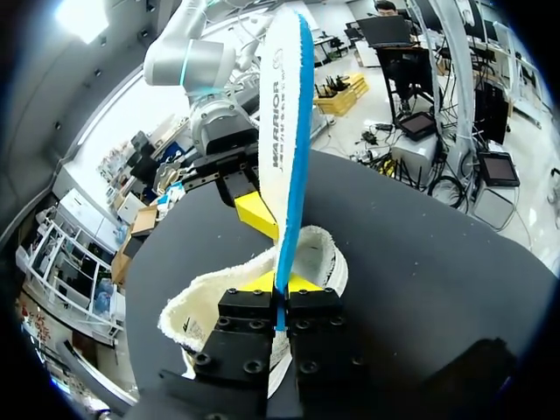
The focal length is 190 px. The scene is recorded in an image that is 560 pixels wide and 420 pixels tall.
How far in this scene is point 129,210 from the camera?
2.757 meters

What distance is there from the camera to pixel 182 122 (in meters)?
3.575

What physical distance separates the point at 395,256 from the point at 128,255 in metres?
1.584

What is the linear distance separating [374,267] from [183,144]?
4.369 m

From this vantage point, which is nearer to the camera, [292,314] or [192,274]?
[292,314]

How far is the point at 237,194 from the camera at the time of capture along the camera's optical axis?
148 mm

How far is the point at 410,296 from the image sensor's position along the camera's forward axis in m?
0.132

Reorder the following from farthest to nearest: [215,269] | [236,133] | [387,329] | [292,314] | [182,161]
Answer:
[182,161] → [215,269] → [236,133] → [387,329] → [292,314]

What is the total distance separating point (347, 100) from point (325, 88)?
304 millimetres

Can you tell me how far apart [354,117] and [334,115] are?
0.846 feet

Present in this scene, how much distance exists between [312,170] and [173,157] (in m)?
1.451

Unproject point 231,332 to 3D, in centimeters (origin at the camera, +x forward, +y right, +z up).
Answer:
(6.1, -2.1, -5.2)

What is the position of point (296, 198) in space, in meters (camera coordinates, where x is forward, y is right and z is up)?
(0.081, 0.006, 0.003)

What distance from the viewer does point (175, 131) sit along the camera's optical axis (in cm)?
343.7

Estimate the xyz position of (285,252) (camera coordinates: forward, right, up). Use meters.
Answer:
(0.087, 0.002, -0.023)

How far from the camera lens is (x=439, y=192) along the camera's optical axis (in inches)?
29.53

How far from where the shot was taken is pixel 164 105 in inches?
128.60

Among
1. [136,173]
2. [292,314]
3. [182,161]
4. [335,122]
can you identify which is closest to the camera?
[292,314]

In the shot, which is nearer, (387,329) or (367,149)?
(387,329)

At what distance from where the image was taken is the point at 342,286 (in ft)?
0.558

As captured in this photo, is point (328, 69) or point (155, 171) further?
point (328, 69)

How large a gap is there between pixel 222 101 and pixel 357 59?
182.18 inches

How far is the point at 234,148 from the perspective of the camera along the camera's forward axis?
0.189 meters
